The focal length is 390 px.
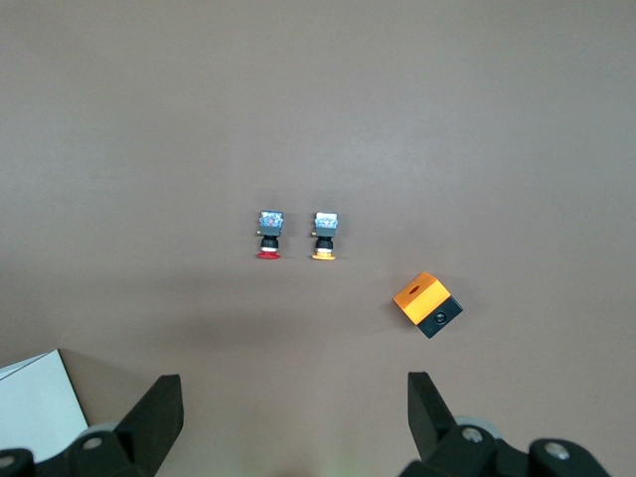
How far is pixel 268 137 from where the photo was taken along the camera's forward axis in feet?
2.08

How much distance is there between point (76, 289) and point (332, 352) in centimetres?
45.2

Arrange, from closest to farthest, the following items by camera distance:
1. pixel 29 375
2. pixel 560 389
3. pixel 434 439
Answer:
pixel 434 439 → pixel 29 375 → pixel 560 389

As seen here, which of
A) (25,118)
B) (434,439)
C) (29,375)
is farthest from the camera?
(25,118)

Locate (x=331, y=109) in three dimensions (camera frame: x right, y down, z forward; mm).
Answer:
(18, -214, 631)

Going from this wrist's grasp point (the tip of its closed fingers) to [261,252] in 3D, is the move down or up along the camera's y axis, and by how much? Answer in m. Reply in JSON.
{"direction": "up", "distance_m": 0.039}

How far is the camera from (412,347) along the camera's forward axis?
674mm

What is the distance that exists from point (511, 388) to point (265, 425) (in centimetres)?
44.4

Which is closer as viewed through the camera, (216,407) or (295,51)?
(295,51)

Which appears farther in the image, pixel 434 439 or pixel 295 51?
pixel 295 51

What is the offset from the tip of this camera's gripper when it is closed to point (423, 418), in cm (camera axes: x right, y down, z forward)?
(4.5, -0.1, -3.8)

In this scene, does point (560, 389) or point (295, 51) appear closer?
point (295, 51)

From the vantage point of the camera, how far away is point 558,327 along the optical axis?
26.54 inches

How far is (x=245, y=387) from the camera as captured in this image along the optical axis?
674mm

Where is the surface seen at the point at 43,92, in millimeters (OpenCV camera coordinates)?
(-451, -239, 619)

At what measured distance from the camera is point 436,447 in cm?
10.9

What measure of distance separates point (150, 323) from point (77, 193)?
0.820ft

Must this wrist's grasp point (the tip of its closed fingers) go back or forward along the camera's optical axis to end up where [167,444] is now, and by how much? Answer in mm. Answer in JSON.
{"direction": "back", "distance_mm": 29}

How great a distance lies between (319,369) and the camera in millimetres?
674

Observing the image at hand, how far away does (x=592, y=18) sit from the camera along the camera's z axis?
0.62m

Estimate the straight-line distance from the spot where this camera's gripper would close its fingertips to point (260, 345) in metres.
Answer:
0.53

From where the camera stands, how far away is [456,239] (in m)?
0.66

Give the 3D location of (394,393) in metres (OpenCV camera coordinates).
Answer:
(0.131, 0.272, 0.681)

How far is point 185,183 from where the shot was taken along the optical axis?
2.098ft

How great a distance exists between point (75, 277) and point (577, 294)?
2.854ft

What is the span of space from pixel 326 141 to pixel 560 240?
0.44m

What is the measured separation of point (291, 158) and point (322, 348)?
33.0cm
